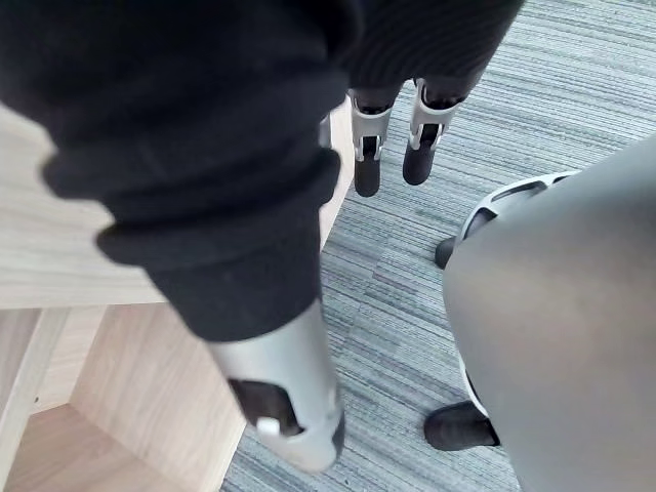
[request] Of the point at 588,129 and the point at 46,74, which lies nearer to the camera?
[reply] The point at 46,74.
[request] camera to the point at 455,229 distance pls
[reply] 558 mm.
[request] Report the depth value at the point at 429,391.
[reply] 542 mm.
